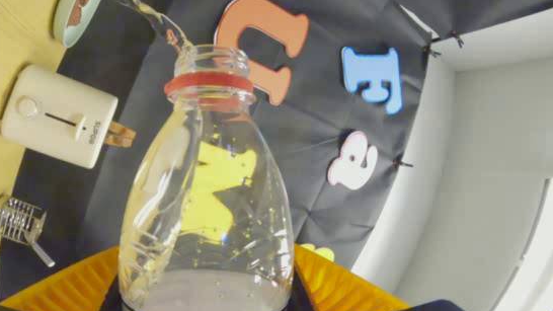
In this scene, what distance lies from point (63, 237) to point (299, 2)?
3.540ft

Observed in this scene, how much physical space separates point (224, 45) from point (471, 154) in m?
2.201

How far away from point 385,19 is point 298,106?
0.598 metres

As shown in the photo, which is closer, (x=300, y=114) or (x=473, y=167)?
(x=300, y=114)

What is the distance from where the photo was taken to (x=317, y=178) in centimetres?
118.1

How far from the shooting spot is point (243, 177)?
0.322 ft

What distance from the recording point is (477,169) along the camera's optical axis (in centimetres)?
220.1

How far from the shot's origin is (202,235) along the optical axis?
0.092 metres

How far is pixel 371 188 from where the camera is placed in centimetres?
137.6

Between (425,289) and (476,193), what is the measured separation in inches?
34.22

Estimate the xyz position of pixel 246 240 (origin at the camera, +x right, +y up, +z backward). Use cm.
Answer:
(-0.8, -2.9, -9.5)

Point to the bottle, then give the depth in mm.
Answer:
[206,244], 92 mm

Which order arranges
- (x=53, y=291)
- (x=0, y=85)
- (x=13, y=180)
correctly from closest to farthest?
(x=53, y=291)
(x=0, y=85)
(x=13, y=180)

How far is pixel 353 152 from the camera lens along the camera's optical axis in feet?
4.146

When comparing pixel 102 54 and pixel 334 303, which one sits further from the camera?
pixel 102 54

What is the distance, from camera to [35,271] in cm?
69.1

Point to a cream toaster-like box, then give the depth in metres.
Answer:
[60, 115], 0.369 metres

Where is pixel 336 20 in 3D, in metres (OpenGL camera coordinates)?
(0.236, 0.539, -1.091)

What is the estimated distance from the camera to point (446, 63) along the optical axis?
2202 millimetres

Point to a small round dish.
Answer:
(81, 3)
